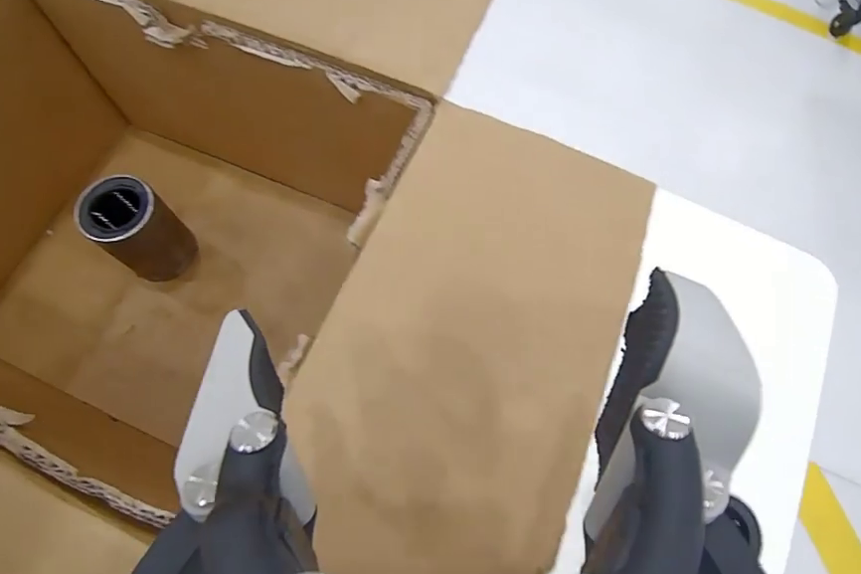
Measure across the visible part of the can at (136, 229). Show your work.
Actual size ≈ 4.8 cm
Opposite edges: (111, 255), (163, 203)
Size in the image = √((163 − 111)² + (255 − 203)²) = 74 px
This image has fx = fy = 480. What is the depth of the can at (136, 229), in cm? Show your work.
Depth = focal length × actual size / size in the image = 480 × 4.8 / 74 = 31.1 cm
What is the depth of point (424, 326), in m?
0.202
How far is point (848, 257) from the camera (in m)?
1.147
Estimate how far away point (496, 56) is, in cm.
129.5
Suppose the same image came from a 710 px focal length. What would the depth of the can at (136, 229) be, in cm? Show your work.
Depth = focal length × actual size / size in the image = 710 × 4.8 / 74 = 46.1 cm
